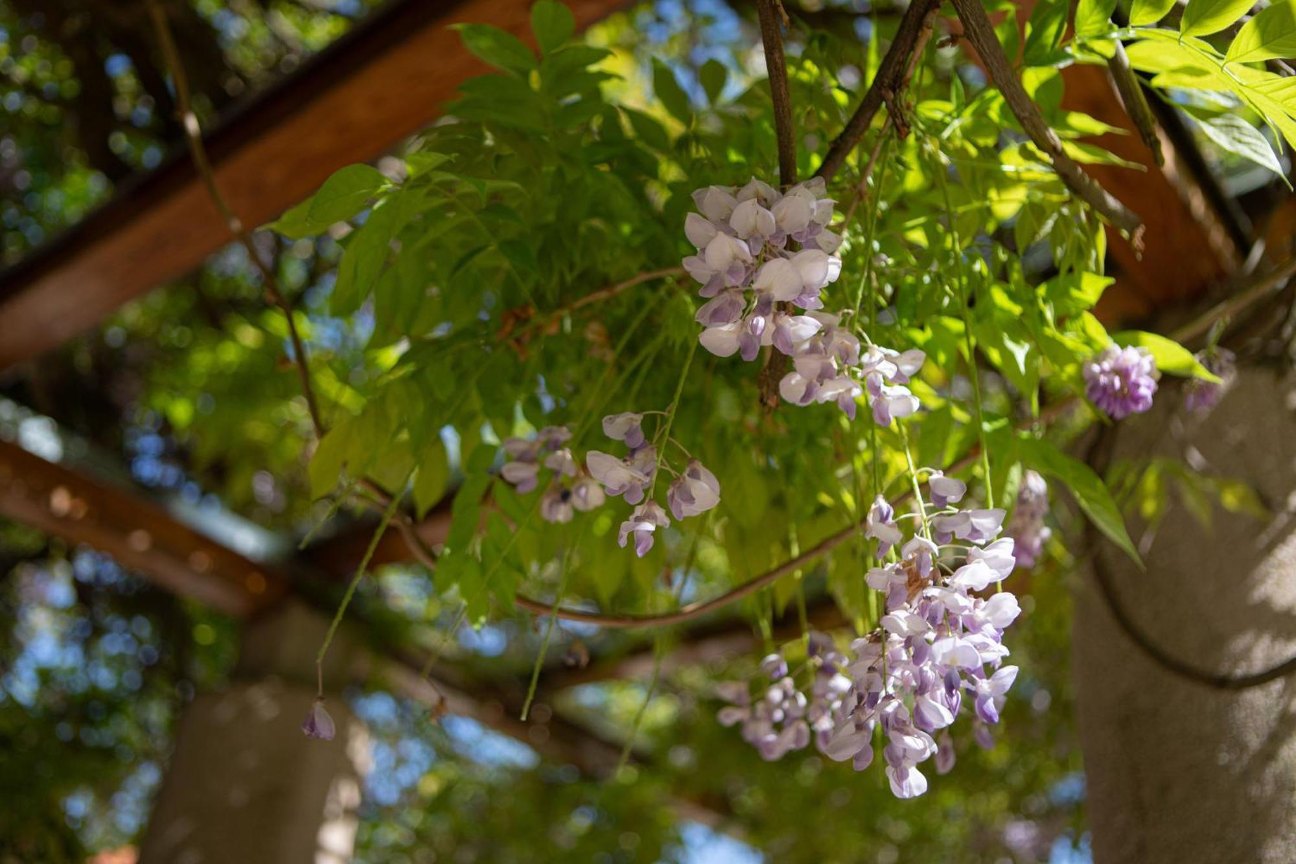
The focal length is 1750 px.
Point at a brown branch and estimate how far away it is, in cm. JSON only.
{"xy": [614, 291], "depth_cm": 74.5}
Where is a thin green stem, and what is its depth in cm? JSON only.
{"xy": [967, 323], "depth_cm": 68.3}
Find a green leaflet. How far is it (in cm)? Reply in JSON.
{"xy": [1079, 488], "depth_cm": 74.2}
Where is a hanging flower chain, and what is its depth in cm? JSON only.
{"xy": [902, 650], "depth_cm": 61.7}
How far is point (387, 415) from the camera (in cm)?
77.8
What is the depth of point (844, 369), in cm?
64.2
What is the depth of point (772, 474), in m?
0.825
